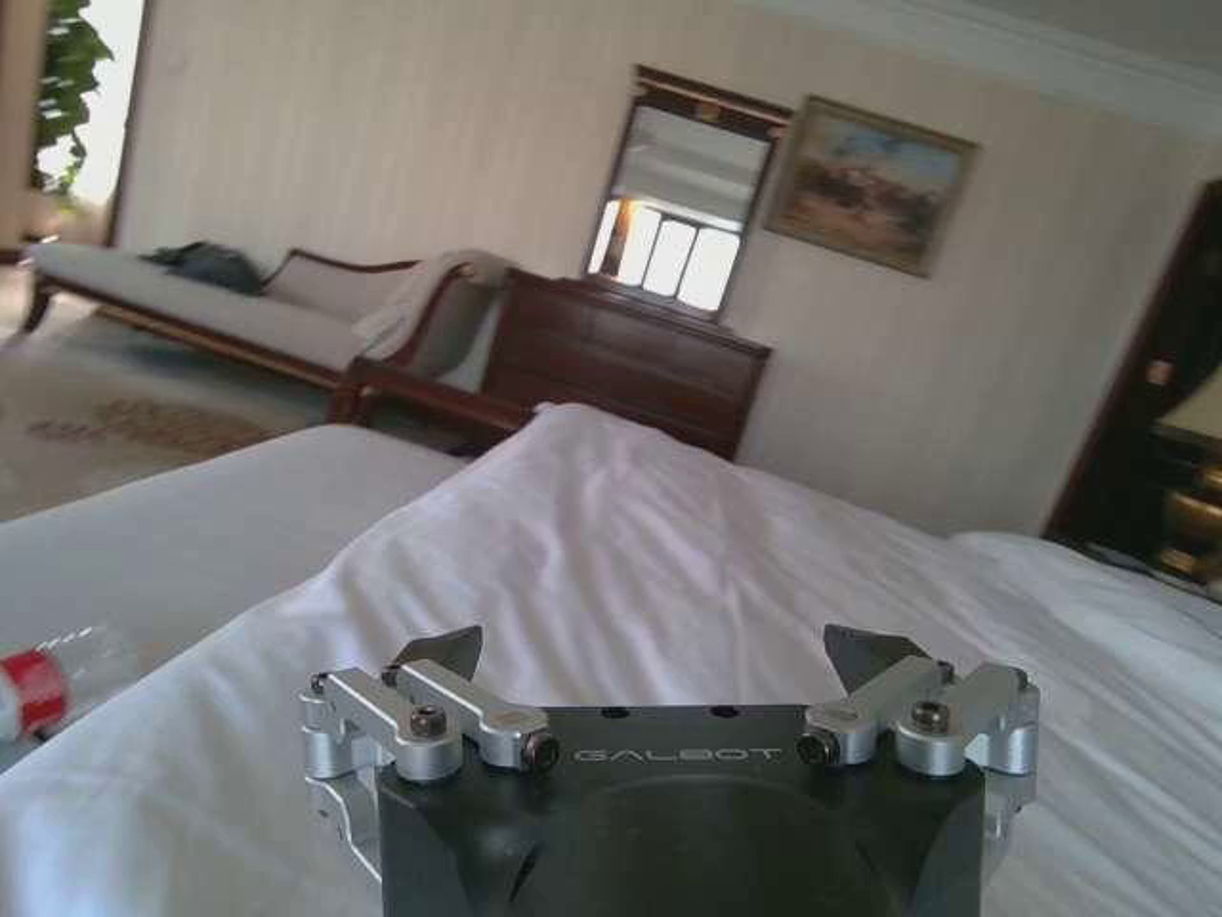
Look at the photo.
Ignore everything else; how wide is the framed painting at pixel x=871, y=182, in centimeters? 78.6 cm
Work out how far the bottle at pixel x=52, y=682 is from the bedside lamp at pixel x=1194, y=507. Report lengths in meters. 2.810 m
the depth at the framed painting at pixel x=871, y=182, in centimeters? 343.5 cm
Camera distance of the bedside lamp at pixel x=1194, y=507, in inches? 90.5 in
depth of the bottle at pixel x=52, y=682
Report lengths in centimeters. 56.9 cm
